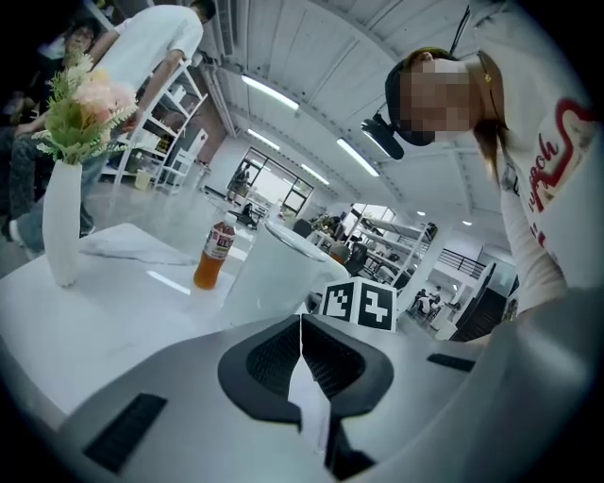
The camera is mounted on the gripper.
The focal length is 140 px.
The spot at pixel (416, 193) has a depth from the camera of 3.0 metres.
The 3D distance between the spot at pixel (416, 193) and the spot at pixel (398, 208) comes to 0.9 metres.
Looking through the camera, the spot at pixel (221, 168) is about 5.0 metres away.
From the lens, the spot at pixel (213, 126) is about 3.5 metres away.
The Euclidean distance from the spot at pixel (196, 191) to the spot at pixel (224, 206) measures 1.0 metres.
